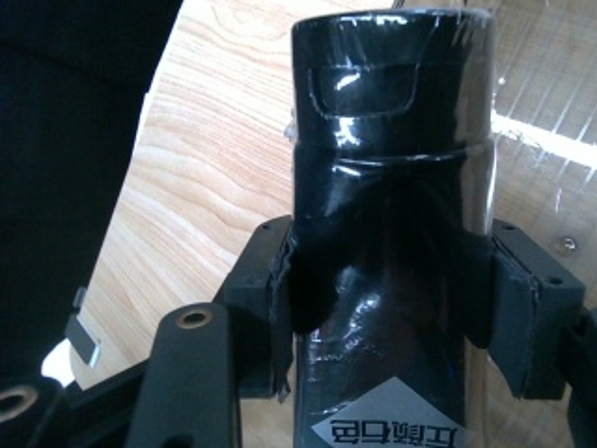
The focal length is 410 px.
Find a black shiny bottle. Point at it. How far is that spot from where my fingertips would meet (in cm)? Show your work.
Where the fingertips would meet: pixel (382, 247), depth: about 11.2 cm
Black shiny bottle: pixel (390, 239), depth: about 7.4 cm
Ahead = object depth - fingertip depth = 7.4 - 11.2 = -3.8 cm
Right of the fingertips: about -0.1 cm
Down from the fingertips: about -0.4 cm
Total distance = sqrt(ahead^2 + right^2 + down^2) = sqrt((-3.8)^2 + (-0.1)^2 + (-0.4)^2) = 3.8 cm
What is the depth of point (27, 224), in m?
0.973
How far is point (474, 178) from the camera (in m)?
0.076
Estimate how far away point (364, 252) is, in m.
0.075
